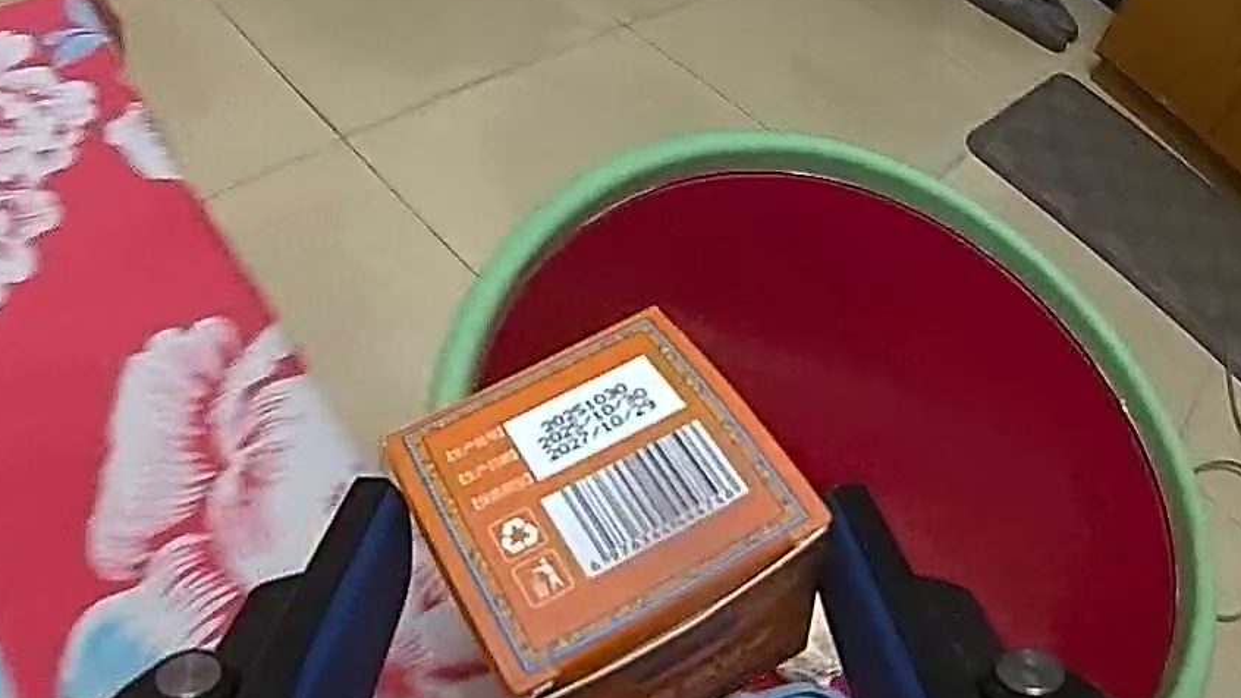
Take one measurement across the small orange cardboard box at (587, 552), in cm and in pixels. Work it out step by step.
Physical span ≈ 4.4 cm
Edge pixels: (467, 616), (781, 450)
Span in pixels = sqrt((781 - 467)^2 + (616 - 450)^2) = 355 px
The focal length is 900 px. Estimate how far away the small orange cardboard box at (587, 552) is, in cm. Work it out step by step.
Distance = focal length * physical span / span in pixels = 900 * 4.4 / 355 = 11.2 cm
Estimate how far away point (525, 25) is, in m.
1.312
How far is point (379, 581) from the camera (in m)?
0.100
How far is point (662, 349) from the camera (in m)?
0.123
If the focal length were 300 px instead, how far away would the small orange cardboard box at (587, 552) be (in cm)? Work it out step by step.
Distance = focal length * physical span / span in pixels = 300 * 4.4 / 355 = 3.7 cm
